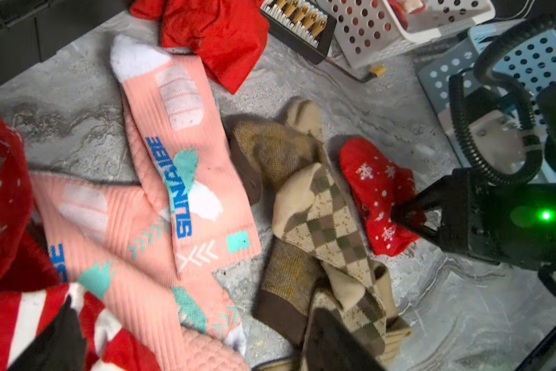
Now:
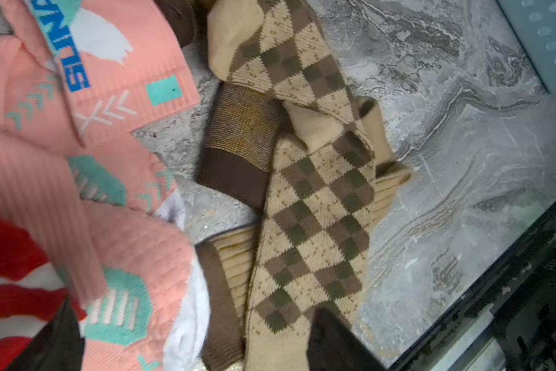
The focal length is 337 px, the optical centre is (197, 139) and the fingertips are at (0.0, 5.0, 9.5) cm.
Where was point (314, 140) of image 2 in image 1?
[346, 301]
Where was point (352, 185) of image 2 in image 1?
[369, 337]
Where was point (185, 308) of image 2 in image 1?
out of view
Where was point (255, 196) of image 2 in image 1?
[296, 335]
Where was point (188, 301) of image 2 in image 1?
out of view
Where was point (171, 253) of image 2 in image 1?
out of view
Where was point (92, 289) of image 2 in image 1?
out of view
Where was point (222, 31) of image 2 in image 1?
[287, 208]
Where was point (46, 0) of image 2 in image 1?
[174, 173]
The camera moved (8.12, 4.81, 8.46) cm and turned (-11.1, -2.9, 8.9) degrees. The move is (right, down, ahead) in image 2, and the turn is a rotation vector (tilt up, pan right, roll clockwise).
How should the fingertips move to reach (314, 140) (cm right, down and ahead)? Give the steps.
In image 1: (346, 301)
Lens distortion: small, but non-square pixels can throw off triangulation
Depth ≈ 20.1 cm
Right of the camera = (x − centre x) × depth / focal length = (314 − 197) × 20.1 / 337 = 7.0 cm
Down from the camera = (y − centre y) × depth / focal length = (140 − 139) × 20.1 / 337 = 0.1 cm
Offset = (right, down, depth) − fingertips = (7.0, 0.1, 20.1) − (0.0, 5.0, 9.5) = (7.0, -4.9, 10.6) cm
Between the fingers? no
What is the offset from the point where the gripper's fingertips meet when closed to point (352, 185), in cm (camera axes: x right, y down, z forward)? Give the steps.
In image 1: (369, 337)
Lens distortion: small, but non-square pixels can throw off triangulation
Depth ≈ 22.9 cm
Right of the camera = (x − centre x) × depth / focal length = (352 − 197) × 22.9 / 337 = 10.5 cm
Down from the camera = (y − centre y) × depth / focal length = (185 − 139) × 22.9 / 337 = 3.1 cm
Offset = (right, down, depth) − fingertips = (10.5, 3.1, 22.9) − (0.0, 5.0, 9.5) = (10.5, -1.9, 13.4) cm
Between the fingers? no
